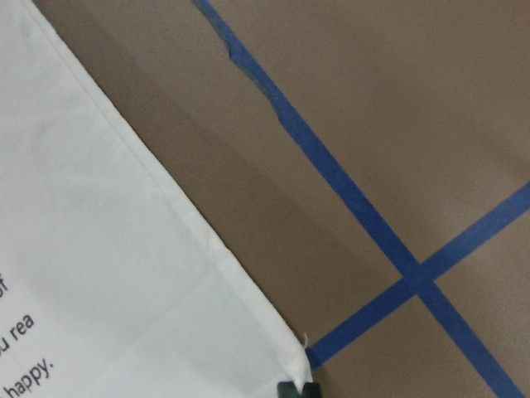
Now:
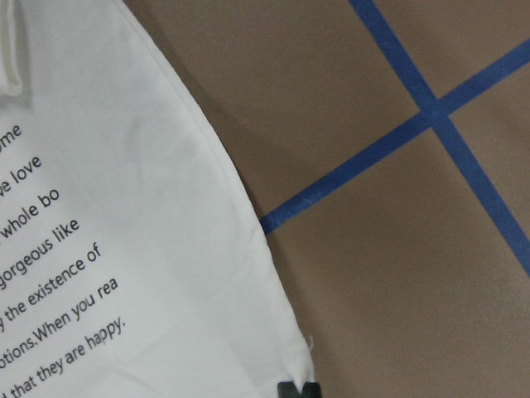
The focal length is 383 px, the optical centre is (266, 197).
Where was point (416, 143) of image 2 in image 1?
[403, 312]
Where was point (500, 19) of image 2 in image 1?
[476, 178]
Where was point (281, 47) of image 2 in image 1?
[246, 214]
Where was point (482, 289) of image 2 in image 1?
out of view
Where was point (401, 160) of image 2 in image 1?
[388, 332]
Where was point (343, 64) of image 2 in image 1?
[313, 230]
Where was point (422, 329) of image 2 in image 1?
out of view
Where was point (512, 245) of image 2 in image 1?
out of view
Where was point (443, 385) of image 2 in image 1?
out of view
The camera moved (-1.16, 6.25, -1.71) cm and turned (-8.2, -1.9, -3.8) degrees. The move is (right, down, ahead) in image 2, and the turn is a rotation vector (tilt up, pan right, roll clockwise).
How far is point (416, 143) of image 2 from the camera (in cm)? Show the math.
In image 1: (403, 312)
Lens distortion: small
Without the rotation = (403, 312) rotated by (8.2, 1.9, 3.8) degrees = (407, 264)
Shift in y = 264 − 143 = 121 px
Pixels from centre = 264 − 197 = 67 px
Depth = (focal length × move down − pixels from centre × move ahead) / shift = (383 × 6.25 − 67 × (-1.71)) / 121 = (2393.75 − (-114.57)) / 121 = 2508.32 / 121 = 20.7 cm
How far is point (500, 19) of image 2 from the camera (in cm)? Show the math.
In image 1: (476, 178)
Lens distortion: small
Without the rotation = (476, 178) rotated by (8.2, 1.9, 3.8) degrees = (499, 136)
Shift in y = 136 − 19 = 117 px
Pixels from centre = 136 − 197 = -61 px
Depth = (focal length × move down − pixels from centre × move ahead) / shift = (383 × 6.25 − (-61) × (-1.71)) / 117 = (2393.75 − 104.31) / 117 = 2289.44 / 117 = 19.6 cm
